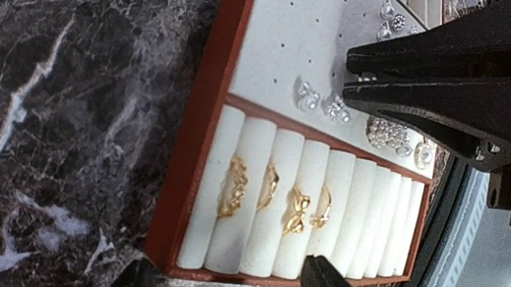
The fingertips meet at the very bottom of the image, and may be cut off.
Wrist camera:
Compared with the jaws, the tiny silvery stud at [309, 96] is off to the right.
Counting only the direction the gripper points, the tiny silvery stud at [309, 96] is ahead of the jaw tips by two inches.
